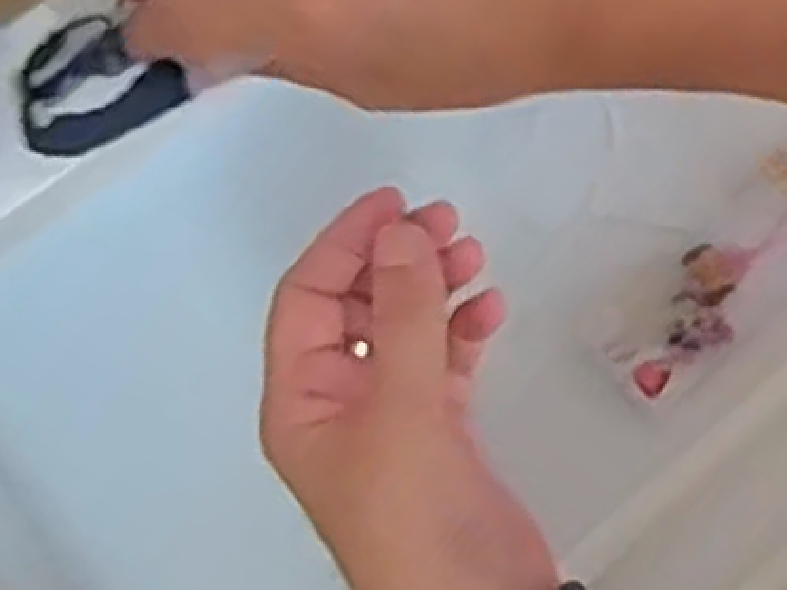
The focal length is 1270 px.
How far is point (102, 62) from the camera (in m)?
0.39
